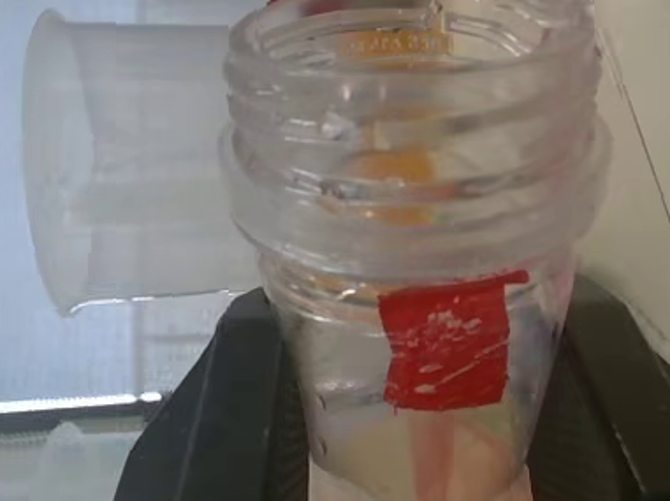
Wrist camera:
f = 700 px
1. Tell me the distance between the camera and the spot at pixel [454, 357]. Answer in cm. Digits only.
6.5
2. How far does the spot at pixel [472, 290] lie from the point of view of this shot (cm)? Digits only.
6.3
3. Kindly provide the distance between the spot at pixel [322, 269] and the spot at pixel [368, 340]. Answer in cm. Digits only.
0.8
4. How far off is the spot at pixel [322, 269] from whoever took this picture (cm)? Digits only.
6.6
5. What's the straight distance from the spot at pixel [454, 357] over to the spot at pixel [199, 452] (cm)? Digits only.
2.5
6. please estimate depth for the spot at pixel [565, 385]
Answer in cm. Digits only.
6.9
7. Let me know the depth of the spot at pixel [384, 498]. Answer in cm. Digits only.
8.0
